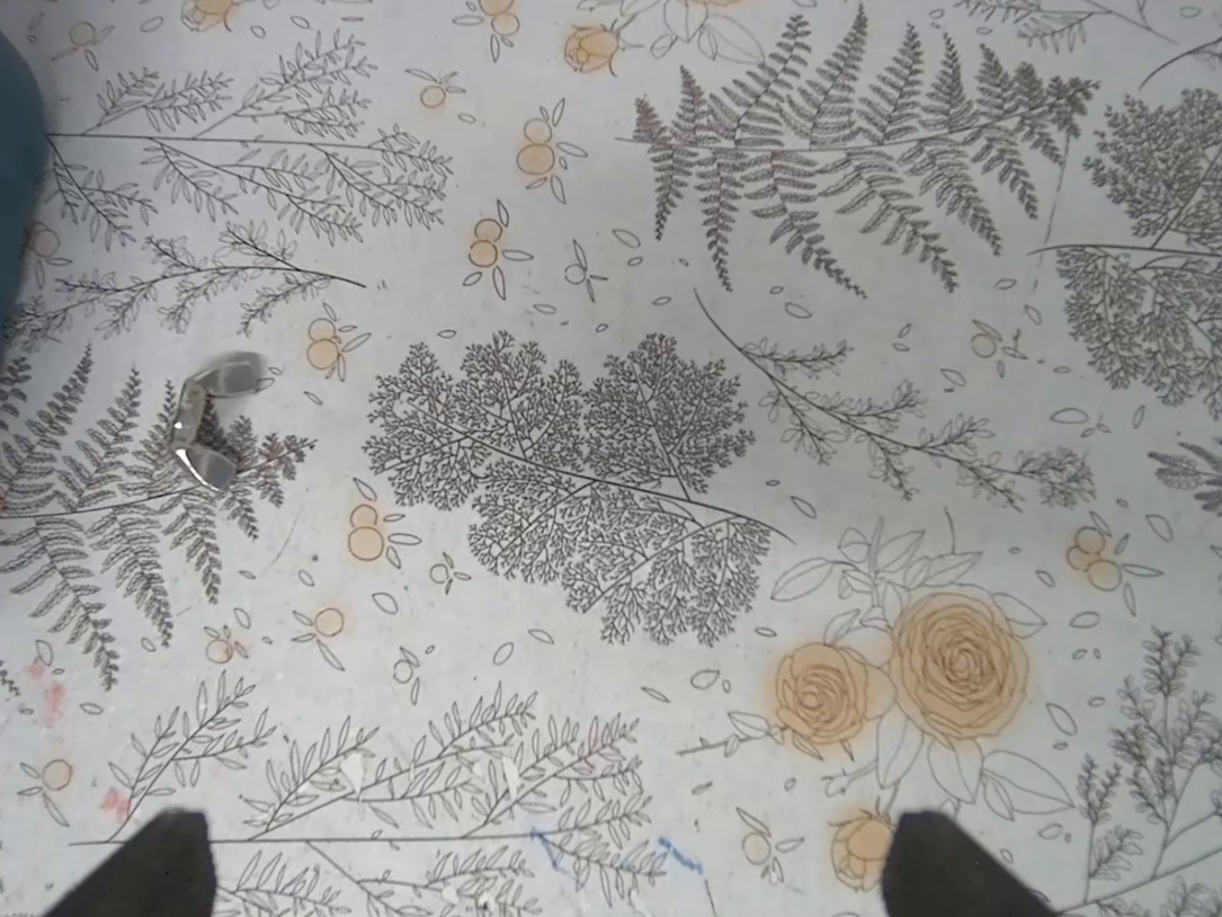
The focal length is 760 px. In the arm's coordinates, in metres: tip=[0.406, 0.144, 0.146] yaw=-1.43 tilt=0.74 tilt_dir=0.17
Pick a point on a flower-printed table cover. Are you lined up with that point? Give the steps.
Flower-printed table cover: at (900, 205)
Spot straight below the gripper: (565, 743)
Offset right in the image ≈ 0.111 m
Offset up in the image ≈ 0.157 m
Image right, in the arm's axes = (cos(yaw), sin(yaw)) = (cos(-1.43), sin(-1.43)) = (0.140, -0.990)
Image up, in the arm's axes = (-sin(yaw), cos(yaw)) = (0.990, 0.140)
Move = offset right * image right + offset up * image up = 0.111 * (0.140, -0.990) + 0.157 * (0.990, 0.140) = (0.171, -0.088) m
Target = tip + move = (0.406, 0.144) + (0.171, -0.088) = (0.577, 0.056) m
Length of the move = sqrt(0.171^2 + (-0.088)^2) = 0.192 m
Lined up (within 0.02 m)? 0.192 >= 0.02, so no
